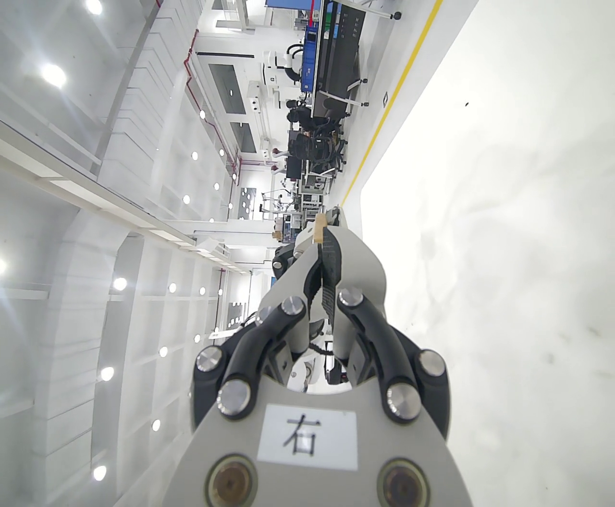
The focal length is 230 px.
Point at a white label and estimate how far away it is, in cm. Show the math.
Pixel: (295, 435)
Edge pixels: (261, 432), (357, 441)
Apparent span = √((357 − 261)² + (441 − 432)²) = 96 px
Actual span ≈ 2.2 cm
Depth = focal length × actual span / apparent span = 230 × 2.2 / 96 = 5.3 cm
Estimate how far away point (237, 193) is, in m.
6.129
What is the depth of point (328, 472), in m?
0.045
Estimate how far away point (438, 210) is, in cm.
29.2
